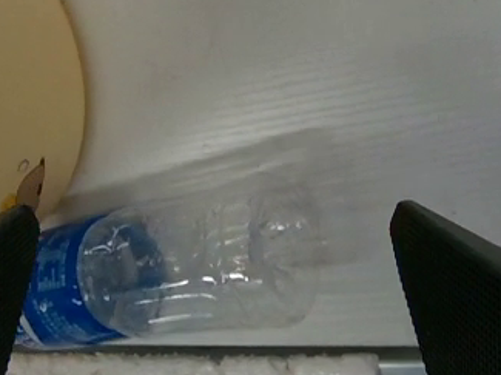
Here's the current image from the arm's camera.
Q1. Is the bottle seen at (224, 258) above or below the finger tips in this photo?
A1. below

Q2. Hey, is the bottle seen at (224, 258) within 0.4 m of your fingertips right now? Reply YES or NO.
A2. YES

